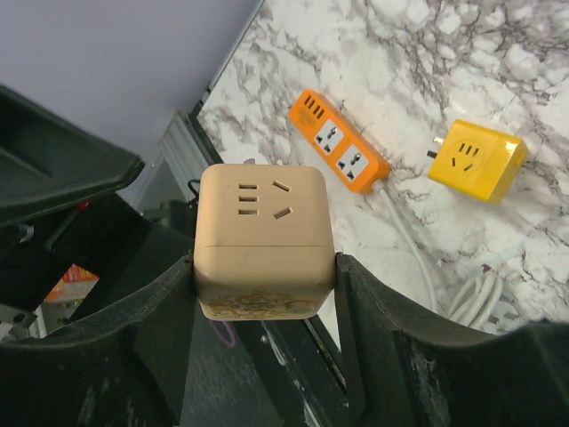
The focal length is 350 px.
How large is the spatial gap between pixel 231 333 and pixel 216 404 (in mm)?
139

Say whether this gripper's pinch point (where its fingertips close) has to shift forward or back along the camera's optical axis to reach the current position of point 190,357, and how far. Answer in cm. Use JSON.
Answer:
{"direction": "back", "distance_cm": 3.5}

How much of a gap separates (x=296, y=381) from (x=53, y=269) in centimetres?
38.7

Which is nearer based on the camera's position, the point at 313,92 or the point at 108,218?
the point at 108,218

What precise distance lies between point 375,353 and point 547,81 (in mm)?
363

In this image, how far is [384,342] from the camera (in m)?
0.07

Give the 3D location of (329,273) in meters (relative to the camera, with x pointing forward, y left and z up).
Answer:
(0.132, -0.016, -0.022)

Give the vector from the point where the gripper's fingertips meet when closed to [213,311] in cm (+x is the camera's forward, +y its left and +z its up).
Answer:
(0.4, 2.7, -2.3)

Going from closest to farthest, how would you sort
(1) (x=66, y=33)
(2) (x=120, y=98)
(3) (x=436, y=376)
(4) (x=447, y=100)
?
(3) (x=436, y=376) → (4) (x=447, y=100) → (1) (x=66, y=33) → (2) (x=120, y=98)

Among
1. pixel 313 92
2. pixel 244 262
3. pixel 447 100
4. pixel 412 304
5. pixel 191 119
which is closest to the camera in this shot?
pixel 412 304

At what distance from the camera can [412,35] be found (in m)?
0.41

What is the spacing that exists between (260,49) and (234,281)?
53.1 centimetres

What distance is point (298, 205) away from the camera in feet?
0.47

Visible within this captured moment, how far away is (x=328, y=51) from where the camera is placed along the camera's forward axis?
0.48 m

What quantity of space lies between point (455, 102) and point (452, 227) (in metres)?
0.13

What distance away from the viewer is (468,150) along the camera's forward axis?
1.015 ft

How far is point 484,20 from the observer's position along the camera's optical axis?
1.172 feet

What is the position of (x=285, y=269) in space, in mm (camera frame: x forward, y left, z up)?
(130, 1, -20)

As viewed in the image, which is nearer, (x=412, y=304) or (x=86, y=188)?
(x=412, y=304)

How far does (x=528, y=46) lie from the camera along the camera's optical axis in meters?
0.33

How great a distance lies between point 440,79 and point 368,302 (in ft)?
1.22

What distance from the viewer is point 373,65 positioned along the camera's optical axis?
0.44 meters

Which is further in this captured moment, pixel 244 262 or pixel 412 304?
pixel 244 262

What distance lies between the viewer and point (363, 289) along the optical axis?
10.0 centimetres

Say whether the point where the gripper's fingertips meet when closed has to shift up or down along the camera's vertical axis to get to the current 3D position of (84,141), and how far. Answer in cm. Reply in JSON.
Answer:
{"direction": "up", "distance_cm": 5.0}

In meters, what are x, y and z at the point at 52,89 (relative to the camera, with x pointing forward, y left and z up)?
(0.560, 0.383, 0.206)

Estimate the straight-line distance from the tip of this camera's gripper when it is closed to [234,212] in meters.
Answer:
0.03
